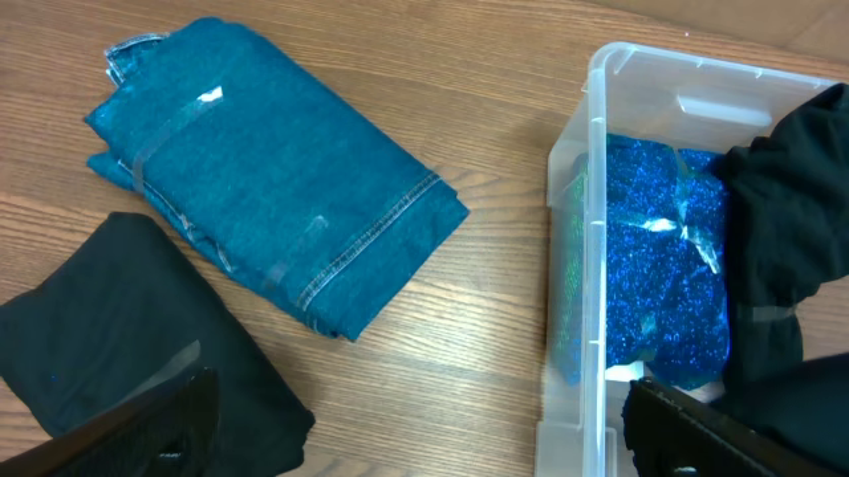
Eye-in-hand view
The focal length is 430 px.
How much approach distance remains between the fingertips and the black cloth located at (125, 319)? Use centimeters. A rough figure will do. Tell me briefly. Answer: Something like 19 cm.
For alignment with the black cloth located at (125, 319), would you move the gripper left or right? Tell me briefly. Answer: That's left.
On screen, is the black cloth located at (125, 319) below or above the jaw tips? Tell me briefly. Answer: In the photo, the black cloth located at (125, 319) is above the jaw tips.
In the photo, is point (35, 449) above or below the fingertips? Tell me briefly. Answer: In the photo, point (35, 449) is below the fingertips.
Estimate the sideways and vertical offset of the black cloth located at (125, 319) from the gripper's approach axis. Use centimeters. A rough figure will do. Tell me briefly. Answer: Move 23 cm to the left and 12 cm down.
